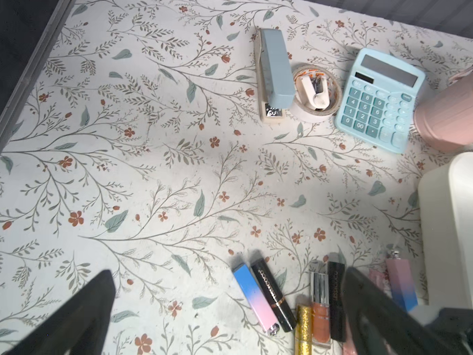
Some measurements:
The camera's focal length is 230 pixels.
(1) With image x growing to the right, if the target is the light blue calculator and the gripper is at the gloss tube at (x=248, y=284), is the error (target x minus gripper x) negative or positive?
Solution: Positive.
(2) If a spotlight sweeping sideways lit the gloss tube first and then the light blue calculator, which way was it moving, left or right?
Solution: Right.
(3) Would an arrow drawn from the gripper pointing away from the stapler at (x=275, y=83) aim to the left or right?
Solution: Left.
